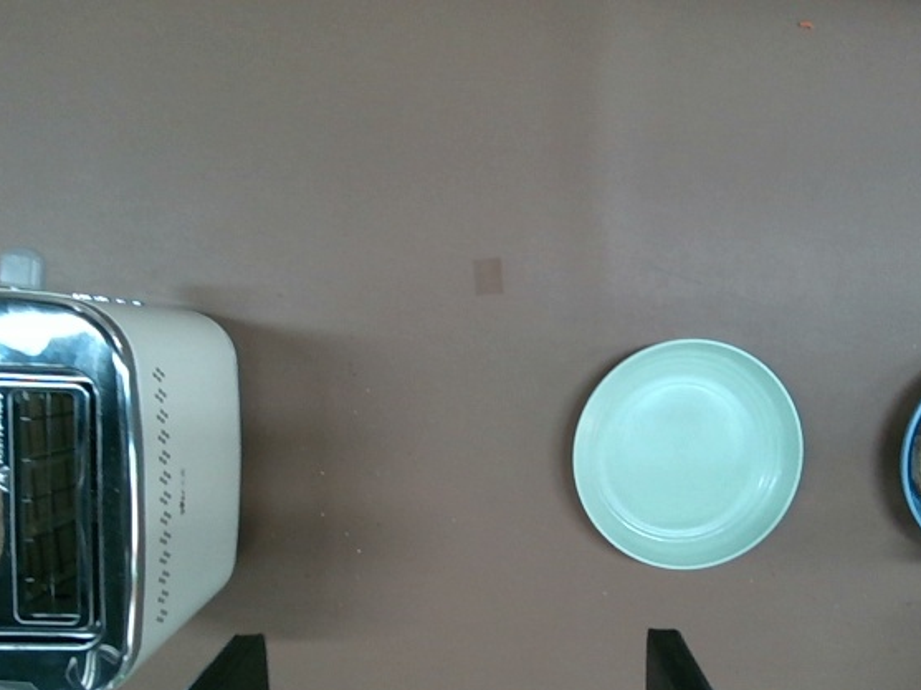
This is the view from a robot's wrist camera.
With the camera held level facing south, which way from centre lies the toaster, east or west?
east
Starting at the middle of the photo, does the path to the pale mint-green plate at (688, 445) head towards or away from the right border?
towards
